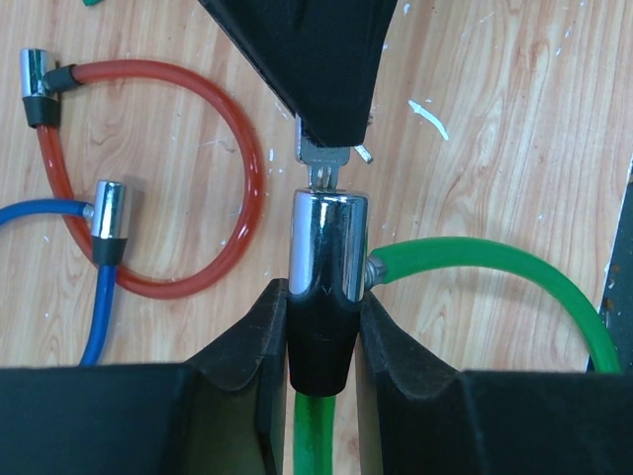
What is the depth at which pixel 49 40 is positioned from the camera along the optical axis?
370 millimetres

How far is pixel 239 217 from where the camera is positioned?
0.290m

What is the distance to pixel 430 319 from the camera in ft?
0.830

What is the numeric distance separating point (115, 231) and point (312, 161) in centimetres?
23.5

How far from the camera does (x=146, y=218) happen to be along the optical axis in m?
0.330

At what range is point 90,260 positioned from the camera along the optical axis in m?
0.338

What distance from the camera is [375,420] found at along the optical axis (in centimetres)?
8.1

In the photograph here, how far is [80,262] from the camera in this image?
35.3 cm

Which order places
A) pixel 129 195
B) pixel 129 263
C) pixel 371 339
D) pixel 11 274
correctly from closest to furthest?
pixel 371 339
pixel 129 195
pixel 129 263
pixel 11 274

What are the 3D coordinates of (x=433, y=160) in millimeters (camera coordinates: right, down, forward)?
(71, -46, 255)

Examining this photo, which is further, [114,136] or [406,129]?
[114,136]

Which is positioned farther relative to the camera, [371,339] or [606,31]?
[606,31]

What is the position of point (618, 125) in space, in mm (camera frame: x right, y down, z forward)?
(161, -60, 220)

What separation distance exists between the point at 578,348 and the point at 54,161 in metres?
0.396

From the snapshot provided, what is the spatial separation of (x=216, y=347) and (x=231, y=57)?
10.47 inches

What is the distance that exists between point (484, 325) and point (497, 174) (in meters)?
0.087

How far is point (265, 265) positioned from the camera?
29.3 cm
